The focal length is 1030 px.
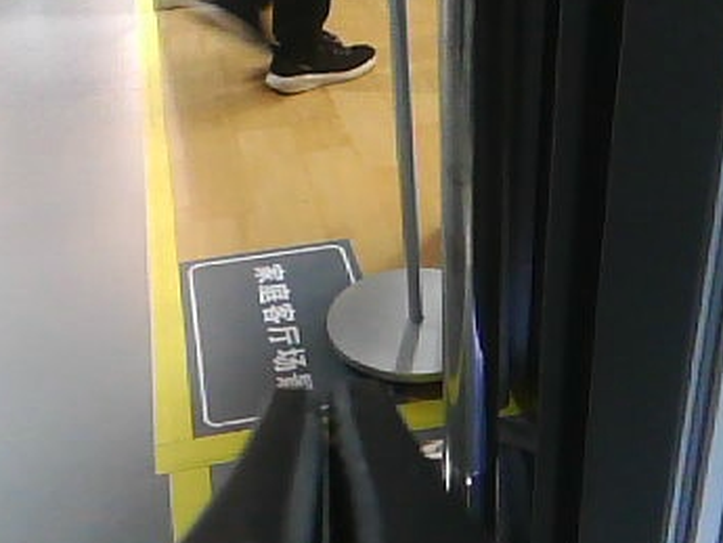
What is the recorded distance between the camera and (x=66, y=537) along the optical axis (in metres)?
1.342

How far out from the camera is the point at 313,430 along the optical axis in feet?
0.343

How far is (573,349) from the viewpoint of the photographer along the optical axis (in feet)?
1.312

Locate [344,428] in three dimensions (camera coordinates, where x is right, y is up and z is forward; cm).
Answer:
(-0.2, -1.6, 10.5)

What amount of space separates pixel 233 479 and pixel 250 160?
206.6cm

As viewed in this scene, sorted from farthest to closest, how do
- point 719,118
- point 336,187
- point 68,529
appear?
point 336,187, point 68,529, point 719,118

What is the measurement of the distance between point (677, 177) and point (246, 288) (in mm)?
1467

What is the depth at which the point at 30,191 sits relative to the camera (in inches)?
82.23

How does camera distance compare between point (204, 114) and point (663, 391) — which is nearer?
point (663, 391)

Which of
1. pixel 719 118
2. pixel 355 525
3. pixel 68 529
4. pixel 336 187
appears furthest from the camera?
pixel 336 187

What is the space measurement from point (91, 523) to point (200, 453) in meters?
0.170

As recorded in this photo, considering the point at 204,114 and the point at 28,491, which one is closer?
the point at 28,491

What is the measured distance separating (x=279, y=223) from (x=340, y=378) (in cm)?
45.7

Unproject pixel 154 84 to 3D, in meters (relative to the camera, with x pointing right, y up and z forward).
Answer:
(-0.504, 0.452, 2.473)

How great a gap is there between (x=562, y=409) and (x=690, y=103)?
15.3 cm

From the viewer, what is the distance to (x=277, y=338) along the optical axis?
5.385 ft

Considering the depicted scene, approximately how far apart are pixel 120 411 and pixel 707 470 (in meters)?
1.254

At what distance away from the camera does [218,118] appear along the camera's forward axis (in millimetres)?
2305

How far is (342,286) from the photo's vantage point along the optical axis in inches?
68.53

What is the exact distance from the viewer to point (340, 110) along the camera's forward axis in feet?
7.525

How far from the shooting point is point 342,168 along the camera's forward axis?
2.072m

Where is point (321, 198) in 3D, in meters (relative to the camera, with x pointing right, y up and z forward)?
(-0.077, 0.141, 1.984)
